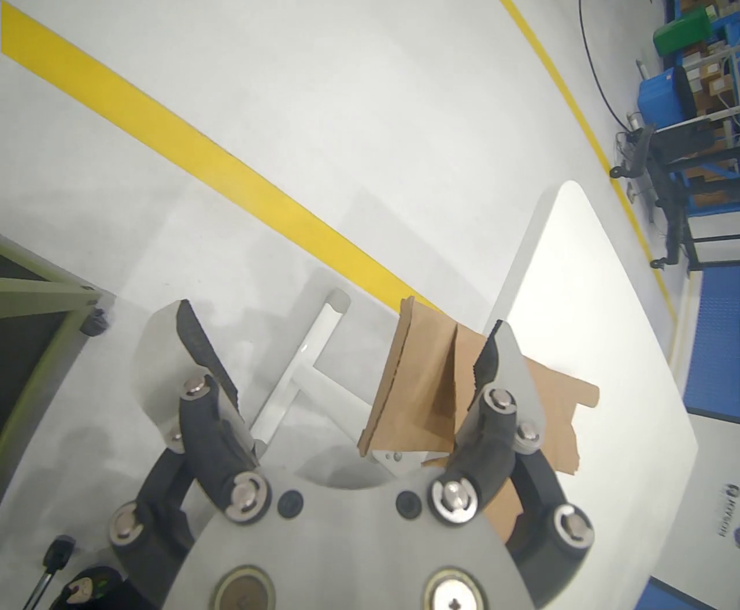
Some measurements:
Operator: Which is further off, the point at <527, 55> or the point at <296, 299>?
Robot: the point at <527, 55>
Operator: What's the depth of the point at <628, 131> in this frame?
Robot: Estimated at 174.4 cm.
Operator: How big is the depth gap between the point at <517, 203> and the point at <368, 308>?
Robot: The point at <517, 203> is 32.5 cm farther back.
